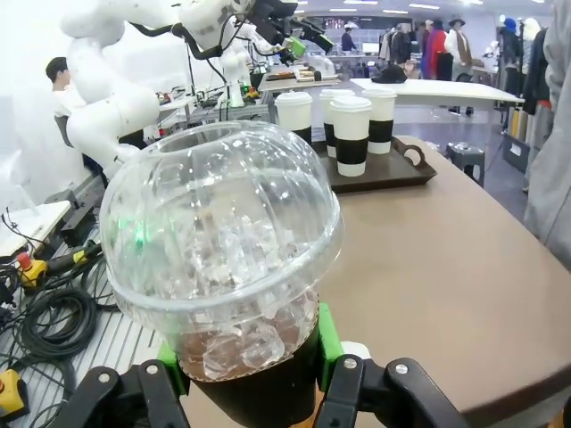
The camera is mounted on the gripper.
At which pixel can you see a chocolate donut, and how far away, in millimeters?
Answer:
can't see any chocolate donut
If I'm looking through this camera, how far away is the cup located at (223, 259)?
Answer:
89 millimeters
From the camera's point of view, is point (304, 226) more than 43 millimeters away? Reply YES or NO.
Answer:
YES
